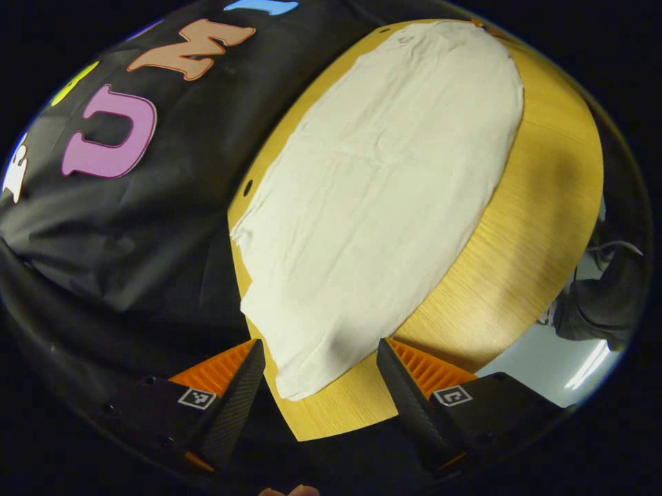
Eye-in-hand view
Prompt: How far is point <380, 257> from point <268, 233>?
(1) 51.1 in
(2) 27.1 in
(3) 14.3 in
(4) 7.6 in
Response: (4) 7.6 in

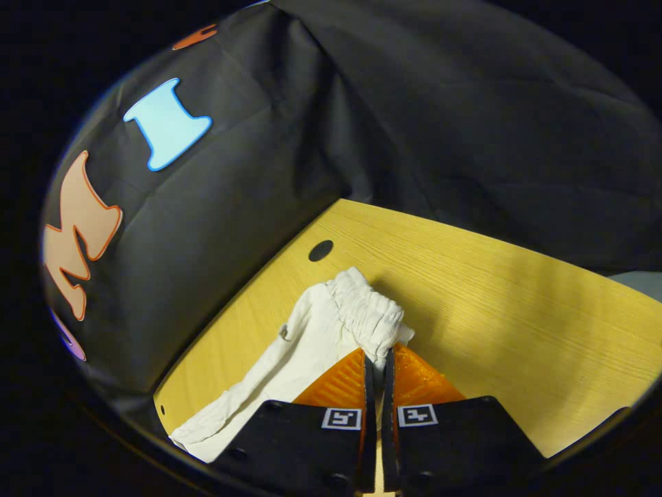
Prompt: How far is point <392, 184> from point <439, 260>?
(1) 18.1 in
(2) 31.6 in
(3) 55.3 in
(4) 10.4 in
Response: (1) 18.1 in

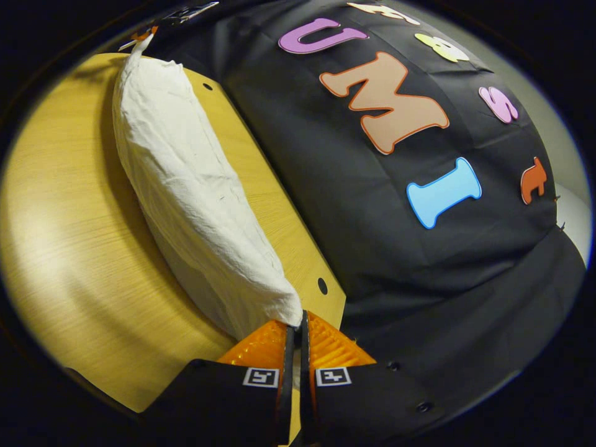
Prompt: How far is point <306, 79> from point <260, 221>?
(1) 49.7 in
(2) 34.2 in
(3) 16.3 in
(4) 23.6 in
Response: (4) 23.6 in

